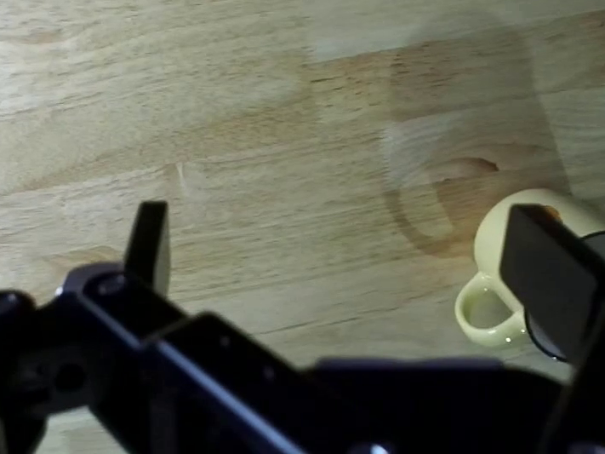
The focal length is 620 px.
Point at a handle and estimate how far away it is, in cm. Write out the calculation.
Pixel: (505, 333)
Edge pixels: (462, 287), (516, 341)
Apparent span = sqrt((516 - 462)^2 + (341 - 287)^2) = 76 px
Actual span: about 5.4 cm
Distance = focal length * actual span / apparent span = 620 * 5.4 / 76 = 44.1 cm
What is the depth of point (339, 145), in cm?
43.4
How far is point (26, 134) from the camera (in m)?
0.416
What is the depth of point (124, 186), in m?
0.432
